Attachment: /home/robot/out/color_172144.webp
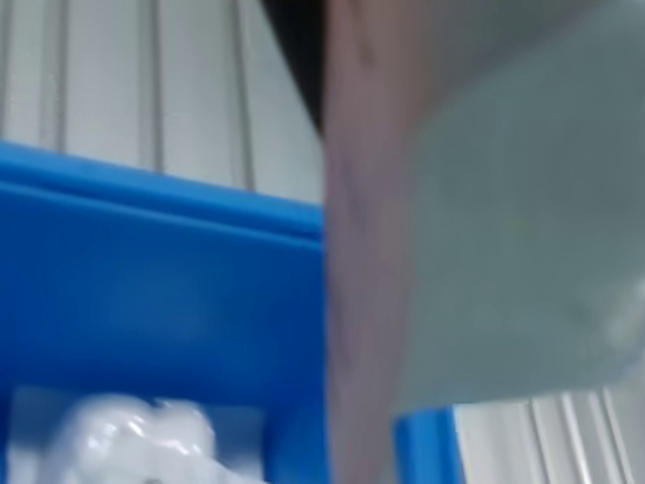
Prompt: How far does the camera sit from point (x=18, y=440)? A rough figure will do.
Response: 371 mm

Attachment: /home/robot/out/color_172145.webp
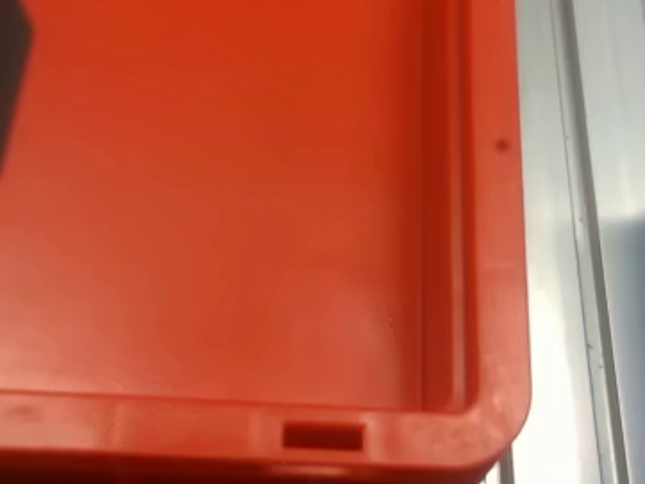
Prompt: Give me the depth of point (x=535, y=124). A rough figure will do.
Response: 424 mm

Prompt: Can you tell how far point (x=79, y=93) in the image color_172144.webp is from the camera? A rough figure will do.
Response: 469 mm

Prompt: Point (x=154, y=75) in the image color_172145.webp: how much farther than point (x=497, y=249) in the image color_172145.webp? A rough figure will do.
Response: 110 mm

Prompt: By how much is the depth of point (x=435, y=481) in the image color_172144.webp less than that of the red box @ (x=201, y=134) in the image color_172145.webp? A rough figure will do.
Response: 128 mm

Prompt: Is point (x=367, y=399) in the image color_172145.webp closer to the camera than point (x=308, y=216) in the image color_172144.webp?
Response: nope

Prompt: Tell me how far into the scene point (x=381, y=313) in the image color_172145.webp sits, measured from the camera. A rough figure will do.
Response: 385 mm

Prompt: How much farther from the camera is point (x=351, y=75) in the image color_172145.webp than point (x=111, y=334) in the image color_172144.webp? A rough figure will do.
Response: 76 mm

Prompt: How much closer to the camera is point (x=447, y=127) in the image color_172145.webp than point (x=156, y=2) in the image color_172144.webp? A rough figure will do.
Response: 159 mm

